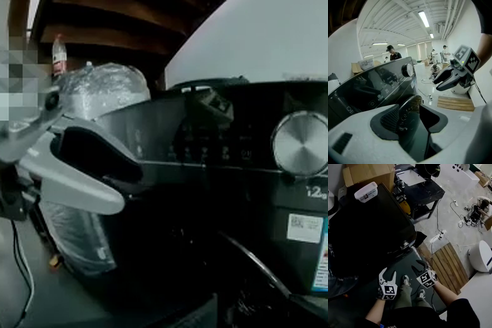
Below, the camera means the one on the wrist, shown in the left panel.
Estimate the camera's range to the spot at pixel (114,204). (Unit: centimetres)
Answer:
Looks like 18.4cm.
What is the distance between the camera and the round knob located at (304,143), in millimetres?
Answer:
The depth is 141mm.
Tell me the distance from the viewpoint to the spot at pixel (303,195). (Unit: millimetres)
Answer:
Roughly 158mm.
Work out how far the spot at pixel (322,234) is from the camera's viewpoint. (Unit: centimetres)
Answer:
Approximately 14.6cm.
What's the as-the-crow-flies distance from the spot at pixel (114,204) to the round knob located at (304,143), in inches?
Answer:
About 7.2in apart.
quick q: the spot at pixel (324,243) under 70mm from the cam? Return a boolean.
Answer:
False
